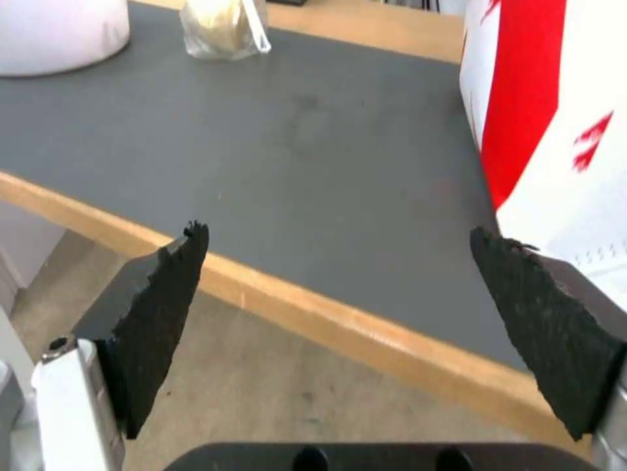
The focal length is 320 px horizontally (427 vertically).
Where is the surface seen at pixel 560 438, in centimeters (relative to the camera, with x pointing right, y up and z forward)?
(11.8, -7.3, 15.6)

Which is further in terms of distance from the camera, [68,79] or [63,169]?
[68,79]

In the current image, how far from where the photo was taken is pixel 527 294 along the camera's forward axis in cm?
9.5

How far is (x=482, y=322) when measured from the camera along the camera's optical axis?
0.185 m

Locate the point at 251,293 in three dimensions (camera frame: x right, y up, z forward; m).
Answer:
(-0.042, -0.026, 0.205)

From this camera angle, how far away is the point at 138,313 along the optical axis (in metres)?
0.081

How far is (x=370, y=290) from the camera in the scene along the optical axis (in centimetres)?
20.0

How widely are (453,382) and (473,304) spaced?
0.041m

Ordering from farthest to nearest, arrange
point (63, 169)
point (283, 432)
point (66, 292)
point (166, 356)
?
point (66, 292) → point (283, 432) → point (63, 169) → point (166, 356)

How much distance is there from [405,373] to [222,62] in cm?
37.6

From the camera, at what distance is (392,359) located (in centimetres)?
18.1

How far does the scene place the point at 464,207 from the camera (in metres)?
0.246

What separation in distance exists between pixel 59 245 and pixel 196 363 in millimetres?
713

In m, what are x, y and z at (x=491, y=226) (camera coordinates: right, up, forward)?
(0.127, 0.007, 0.234)

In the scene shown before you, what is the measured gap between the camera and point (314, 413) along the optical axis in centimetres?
92.0

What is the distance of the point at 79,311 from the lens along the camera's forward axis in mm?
1051

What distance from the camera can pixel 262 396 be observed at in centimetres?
93.9

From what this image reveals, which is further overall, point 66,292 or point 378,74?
point 66,292

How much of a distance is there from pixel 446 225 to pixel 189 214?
0.626ft

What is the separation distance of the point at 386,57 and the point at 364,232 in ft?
0.953

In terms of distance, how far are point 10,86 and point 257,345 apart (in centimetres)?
79.7

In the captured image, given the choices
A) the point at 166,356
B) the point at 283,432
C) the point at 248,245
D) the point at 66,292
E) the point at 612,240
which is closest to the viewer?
the point at 166,356

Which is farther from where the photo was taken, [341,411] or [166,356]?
[341,411]
